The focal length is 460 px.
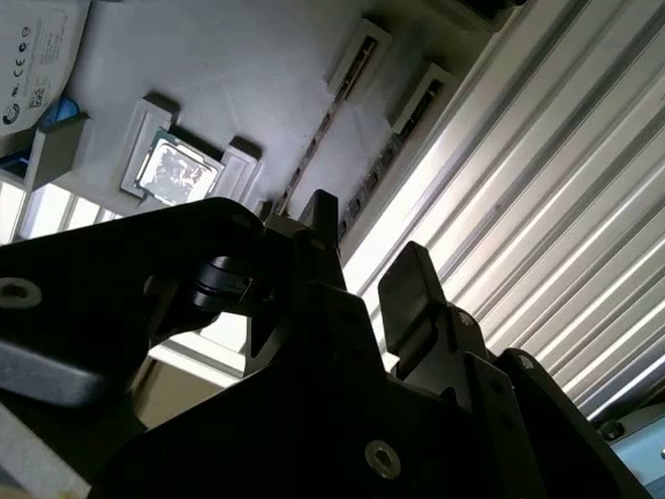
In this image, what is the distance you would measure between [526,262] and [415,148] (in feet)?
0.351

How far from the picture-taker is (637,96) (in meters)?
0.236

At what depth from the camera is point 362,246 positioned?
27.9 centimetres

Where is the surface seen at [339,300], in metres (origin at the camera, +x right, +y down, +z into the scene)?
(0.001, 0.010, 0.093)

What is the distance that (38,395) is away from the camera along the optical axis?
62 millimetres

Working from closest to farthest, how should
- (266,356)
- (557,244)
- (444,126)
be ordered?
(266,356), (444,126), (557,244)

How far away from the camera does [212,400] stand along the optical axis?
0.231 ft

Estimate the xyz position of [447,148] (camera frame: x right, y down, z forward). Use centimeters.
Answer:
(6.4, -5.6, 25.0)

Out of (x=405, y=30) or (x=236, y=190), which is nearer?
(x=405, y=30)

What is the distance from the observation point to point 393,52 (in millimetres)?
223

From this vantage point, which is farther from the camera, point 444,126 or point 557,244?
point 557,244

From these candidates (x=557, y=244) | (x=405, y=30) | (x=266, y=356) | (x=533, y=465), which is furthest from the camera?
(x=557, y=244)

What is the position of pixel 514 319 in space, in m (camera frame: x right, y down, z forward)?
(0.123, 0.048, 0.304)

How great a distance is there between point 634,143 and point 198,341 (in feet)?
0.973

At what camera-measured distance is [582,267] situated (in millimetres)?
285

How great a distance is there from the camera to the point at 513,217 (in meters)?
0.269

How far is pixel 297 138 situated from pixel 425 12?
8.7 centimetres

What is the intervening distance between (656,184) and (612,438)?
0.183 meters

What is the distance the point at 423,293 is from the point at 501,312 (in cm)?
19.8

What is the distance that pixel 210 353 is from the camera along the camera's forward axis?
32.3cm

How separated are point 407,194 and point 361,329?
0.186 m

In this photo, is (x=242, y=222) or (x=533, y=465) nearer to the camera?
(x=533, y=465)

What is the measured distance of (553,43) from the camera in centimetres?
22.5
